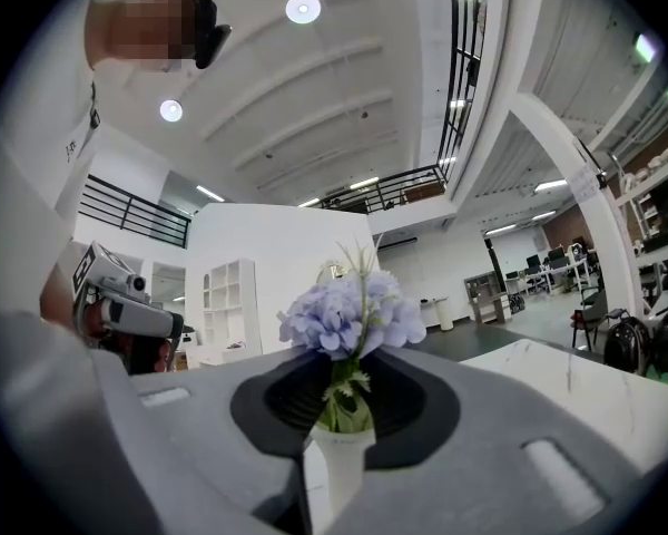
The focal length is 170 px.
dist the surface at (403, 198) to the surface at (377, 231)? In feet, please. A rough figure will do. 4 feet.
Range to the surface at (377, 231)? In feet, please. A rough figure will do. 11 feet.
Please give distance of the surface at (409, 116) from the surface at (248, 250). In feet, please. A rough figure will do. 17 feet.
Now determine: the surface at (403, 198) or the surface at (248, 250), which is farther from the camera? The surface at (403, 198).
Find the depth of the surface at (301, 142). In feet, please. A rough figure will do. 16 feet.
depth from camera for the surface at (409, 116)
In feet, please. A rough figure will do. 11 feet.
